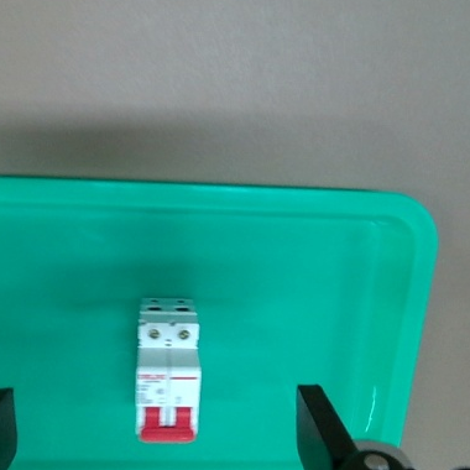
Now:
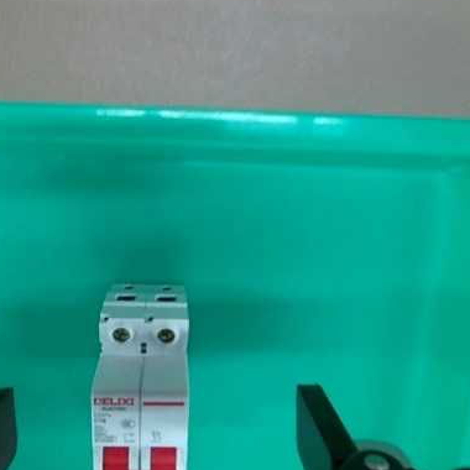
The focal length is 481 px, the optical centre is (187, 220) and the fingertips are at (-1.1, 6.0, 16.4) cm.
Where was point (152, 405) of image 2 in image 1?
[176, 379]
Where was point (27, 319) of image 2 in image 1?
[80, 321]
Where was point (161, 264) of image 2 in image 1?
[176, 283]
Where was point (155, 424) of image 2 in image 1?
[178, 392]
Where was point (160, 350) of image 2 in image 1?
[180, 344]
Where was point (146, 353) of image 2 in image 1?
[171, 345]
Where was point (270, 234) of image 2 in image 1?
[253, 262]
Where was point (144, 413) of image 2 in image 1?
[171, 384]
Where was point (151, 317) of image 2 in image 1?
[173, 322]
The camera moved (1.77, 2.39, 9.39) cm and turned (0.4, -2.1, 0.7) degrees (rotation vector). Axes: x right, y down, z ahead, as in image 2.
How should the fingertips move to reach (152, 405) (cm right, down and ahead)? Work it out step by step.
Same point in image 1: (176, 379)
Lens distortion: small
Corrected for the turn = (176, 379) rotated by (-0.4, 2.1, -0.7) degrees = (196, 383)
Shift in x = 196 − 152 = 44 px
Pixels from centre = 196 − 187 = 9 px
Depth = (focal length × move right − pixels from centre × move ahead) / shift = (481 × 1.77 − 9 × 9.39) / 44 = (851.37 − 84.51) / 44 = 766.86 / 44 = 17.4 cm
Right of the camera = (x − centre x) × depth / focal length = (152 − 187) × 17.4 / 481 = -1.3 cm
Down from the camera = (y − centre y) × depth / focal length = (405 − 220) × 17.4 / 481 = 6.7 cm
Offset = (right, down, depth) − fingertips = (-1.3, 6.7, 17.4) − (-1.1, 6.0, 16.4) = (-0.2, 0.7, 1.0) cm
Is that point where the fingertips would close? maybe
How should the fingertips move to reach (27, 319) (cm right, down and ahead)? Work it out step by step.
Same point in image 1: (80, 321)
Lens distortion: small
Corrected for the turn = (80, 321) rotated by (-0.4, 2.1, -0.7) degrees = (99, 325)
Shift in x = 99 − 27 = 72 px
Pixels from centre = 99 − 187 = -88 px
Depth = (focal length × move right − pixels from centre × move ahead) / shift = (481 × 1.77 − (-88) × 9.39) / 72 = (851.37 − (-826.32)) / 72 = 1677.69 / 72 = 23.3 cm
Right of the camera = (x − centre x) × depth / focal length = (27 − 187) × 23.3 / 481 = -7.8 cm
Down from the camera = (y − centre y) × depth / focal length = (319 − 220) × 23.3 / 481 = 4.8 cm
Offset = (right, down, depth) − fingertips = (-7.8, 4.8, 23.3) − (-1.1, 6.0, 16.4) = (-6.7, -1.2, 6.9) cm
Is that point where the fingertips would close? no
